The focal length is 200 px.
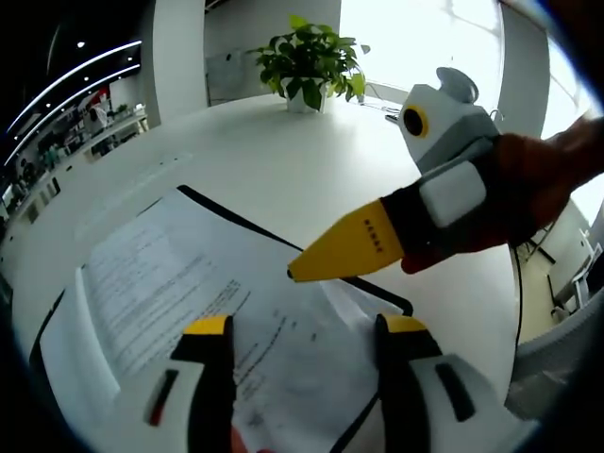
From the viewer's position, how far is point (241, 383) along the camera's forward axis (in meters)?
0.086

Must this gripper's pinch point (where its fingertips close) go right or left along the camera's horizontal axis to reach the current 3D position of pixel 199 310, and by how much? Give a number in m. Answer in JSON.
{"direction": "left", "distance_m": 0.079}

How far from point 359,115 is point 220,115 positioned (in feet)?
1.680

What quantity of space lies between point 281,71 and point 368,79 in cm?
177.4

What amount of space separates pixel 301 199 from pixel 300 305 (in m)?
0.135

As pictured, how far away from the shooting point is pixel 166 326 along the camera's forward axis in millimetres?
105

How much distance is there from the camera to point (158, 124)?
5.844 feet

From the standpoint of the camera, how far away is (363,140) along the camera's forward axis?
0.407m

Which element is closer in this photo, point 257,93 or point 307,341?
point 307,341

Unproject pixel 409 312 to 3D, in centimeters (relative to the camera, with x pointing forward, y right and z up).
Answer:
(13.2, 8.3, -6.9)

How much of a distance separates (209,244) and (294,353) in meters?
0.120

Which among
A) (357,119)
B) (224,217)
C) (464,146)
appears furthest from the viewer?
(357,119)

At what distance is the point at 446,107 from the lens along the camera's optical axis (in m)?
0.088

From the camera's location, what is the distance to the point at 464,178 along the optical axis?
2.67 inches

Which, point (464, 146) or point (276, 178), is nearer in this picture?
point (464, 146)

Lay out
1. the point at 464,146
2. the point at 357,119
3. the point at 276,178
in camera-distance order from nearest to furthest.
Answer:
the point at 464,146
the point at 276,178
the point at 357,119

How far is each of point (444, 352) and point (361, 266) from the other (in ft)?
0.385

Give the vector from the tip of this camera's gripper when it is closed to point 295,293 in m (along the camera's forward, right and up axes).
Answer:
(0.017, -0.010, 0.012)

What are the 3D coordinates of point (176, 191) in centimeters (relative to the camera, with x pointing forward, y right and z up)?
(23.6, -18.2, 5.0)

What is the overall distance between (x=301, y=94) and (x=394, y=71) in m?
1.787

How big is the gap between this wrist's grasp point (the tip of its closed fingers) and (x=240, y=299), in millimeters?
51

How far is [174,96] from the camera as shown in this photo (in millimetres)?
1689

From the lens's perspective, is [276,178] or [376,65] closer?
[276,178]

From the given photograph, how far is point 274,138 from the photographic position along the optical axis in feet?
1.271

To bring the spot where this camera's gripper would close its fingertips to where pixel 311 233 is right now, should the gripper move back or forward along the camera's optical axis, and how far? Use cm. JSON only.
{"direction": "forward", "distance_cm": 7.6}

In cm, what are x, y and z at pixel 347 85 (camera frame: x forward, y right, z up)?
(54.8, 14.8, 48.4)

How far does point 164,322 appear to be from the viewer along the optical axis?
0.107m
